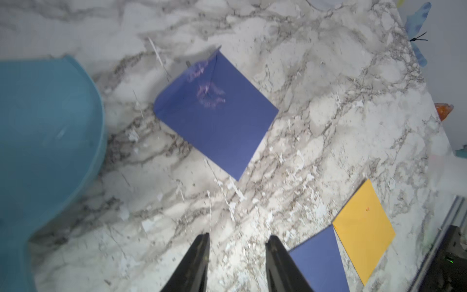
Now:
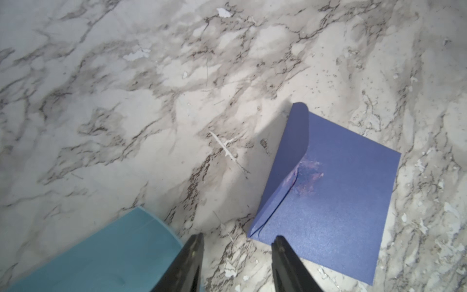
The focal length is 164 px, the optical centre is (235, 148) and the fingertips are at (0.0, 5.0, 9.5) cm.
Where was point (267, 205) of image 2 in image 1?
[178, 102]
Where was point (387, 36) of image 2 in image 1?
[290, 42]
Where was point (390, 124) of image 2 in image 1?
[278, 92]
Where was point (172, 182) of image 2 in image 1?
[104, 56]
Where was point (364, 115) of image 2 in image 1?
[262, 79]
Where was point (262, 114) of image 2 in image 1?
[193, 46]
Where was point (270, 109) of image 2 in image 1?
[200, 45]
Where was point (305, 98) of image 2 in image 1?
[227, 50]
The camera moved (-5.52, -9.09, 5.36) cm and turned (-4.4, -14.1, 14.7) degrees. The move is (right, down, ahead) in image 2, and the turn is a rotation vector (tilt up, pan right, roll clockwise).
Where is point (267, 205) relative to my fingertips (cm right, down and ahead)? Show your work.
In image 1: (178, 102)
Lens distortion: small
With the camera's turn undone = (178, 102) rotated by (4.4, 14.1, -14.7) degrees = (209, 102)
Shift in y = 102 - 205 = -103 px
Pixels from centre = 102 - 148 = -46 px
Depth = (focal length × move down - pixels from centre × move ahead) / shift = (164 × (-9.09) - (-46) × 5.36) / (-103) = (-1490.76 - (-246.56)) / (-103) = -1244.2 / (-103) = 12.1 cm
Right of the camera ≈ 2.4 cm
Down from the camera ≈ 3.9 cm
Offset = (right, down, depth) - fingertips = (2.4, 3.9, 12.1) - (0.0, 5.0, 9.5) = (2.4, -1.1, 2.6) cm
Between the fingers? no
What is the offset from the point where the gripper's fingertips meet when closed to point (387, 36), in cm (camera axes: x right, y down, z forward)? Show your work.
In image 1: (290, 42)
Lens distortion: small
With the camera's turn undone = (290, 42) rotated by (4.4, 14.1, -14.7) degrees = (307, -8)
Shift in x = 307 - 387 = -80 px
Pixels from centre = 307 - 235 = 72 px
Depth = (focal length × move right - pixels from centre × move ahead) / shift = (164 × (-5.52) - 72 × 5.36) / (-80) = (-905.28 - 385.92) / (-80) = -1291.2 / (-80) = 16.1 cm
Right of the camera ≈ 15.0 cm
Down from the camera ≈ -10.4 cm
Offset = (right, down, depth) - fingertips = (15.0, -10.4, 16.1) - (0.0, 5.0, 9.5) = (15.0, -15.4, 6.6) cm
Between the fingers? no
